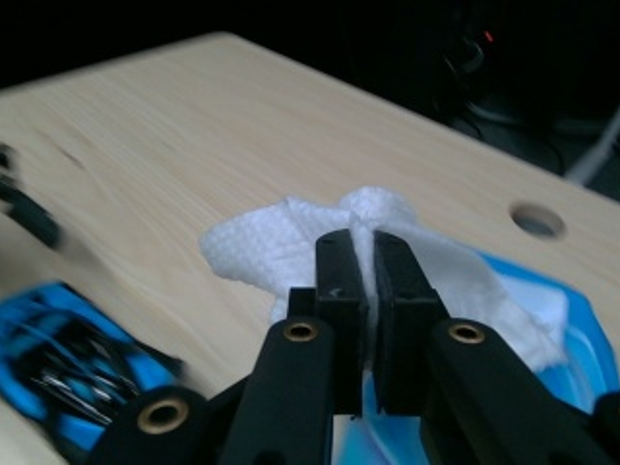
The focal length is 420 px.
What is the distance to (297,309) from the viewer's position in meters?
0.08

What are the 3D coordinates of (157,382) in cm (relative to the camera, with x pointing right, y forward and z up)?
(-8.0, 22.3, -7.9)

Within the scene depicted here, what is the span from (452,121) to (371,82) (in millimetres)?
405

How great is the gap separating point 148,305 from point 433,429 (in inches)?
10.32

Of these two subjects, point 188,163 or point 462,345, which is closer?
point 462,345

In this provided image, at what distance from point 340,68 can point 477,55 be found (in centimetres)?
63.2

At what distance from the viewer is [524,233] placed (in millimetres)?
367

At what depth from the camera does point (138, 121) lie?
471mm

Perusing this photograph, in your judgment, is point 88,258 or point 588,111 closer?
point 88,258

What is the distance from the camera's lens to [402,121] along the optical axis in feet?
1.65

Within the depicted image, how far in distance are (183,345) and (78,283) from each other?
9.7 centimetres

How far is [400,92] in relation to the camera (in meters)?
1.69

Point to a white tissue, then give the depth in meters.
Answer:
(293, 241), 0.097 meters

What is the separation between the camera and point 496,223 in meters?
0.37

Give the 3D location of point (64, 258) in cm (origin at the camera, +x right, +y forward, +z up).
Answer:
(-18.6, 32.1, -2.0)

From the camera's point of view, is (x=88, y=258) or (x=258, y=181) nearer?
(x=88, y=258)

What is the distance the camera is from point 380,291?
0.258 ft

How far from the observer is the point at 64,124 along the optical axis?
18.06 inches
